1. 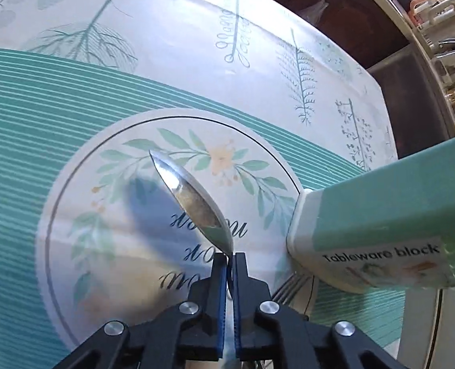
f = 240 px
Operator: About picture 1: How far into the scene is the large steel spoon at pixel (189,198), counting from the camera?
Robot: 10.9 centimetres
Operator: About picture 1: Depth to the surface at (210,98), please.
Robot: 14.7 centimetres
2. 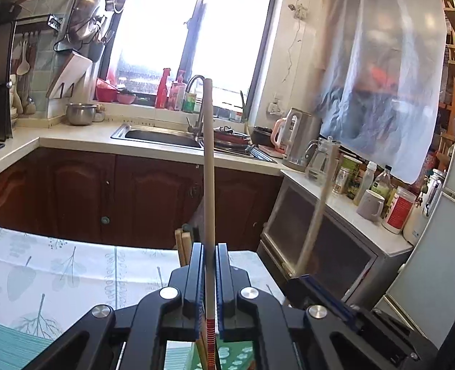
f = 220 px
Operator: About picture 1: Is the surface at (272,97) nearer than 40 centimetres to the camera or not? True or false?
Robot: true
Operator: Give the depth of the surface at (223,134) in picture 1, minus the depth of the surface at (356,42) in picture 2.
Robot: -95.1 centimetres
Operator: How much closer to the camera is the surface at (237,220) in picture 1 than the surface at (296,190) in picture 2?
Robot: 76.6 centimetres
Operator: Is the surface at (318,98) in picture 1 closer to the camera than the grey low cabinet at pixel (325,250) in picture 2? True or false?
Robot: true
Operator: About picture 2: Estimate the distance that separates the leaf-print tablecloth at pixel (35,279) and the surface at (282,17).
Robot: 201.8 centimetres
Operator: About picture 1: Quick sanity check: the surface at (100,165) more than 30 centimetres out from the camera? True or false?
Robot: false
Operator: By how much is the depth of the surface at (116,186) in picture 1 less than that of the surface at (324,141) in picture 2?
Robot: 94.4 centimetres
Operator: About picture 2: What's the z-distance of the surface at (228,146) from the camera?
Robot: 109.1 centimetres
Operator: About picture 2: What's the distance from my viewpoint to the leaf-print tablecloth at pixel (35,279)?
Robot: 23.3 centimetres
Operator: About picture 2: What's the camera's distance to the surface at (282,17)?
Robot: 136.4 centimetres
